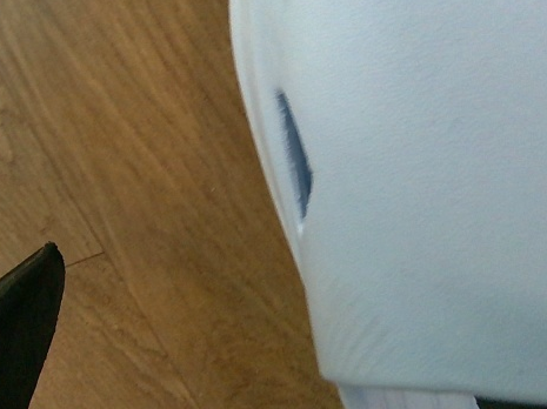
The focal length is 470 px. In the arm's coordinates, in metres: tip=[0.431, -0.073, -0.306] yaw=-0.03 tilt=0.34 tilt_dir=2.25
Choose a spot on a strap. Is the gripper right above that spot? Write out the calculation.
Strap: pixel (420, 143)
Going straight down, the gripper lands at: (265, 201)
Error right in the picture ≈ 0.027 m
Error up in the picture ≈ 0.032 m
Picture right, in the arm's axes = (cos(yaw), sin(yaw)) = (cos(-0.03), sin(-0.03)) = (1.000, -0.030)
Picture up, in the arm's axes = (-sin(yaw), cos(yaw)) = (0.030, 1.000)
Move = error right × picture right + error up × picture up = 0.027 × (1.000, -0.030) + 0.032 × (0.030, 1.000) = (0.028, 0.031) m
New position = tip + move = (0.431, -0.073) + (0.028, 0.031) = (0.459, -0.042) m
Distance to move = √(0.028² + 0.031²) = 0.042 m
Lined up (within 0.02 m)? 0.042 ≥ 0.02, so no
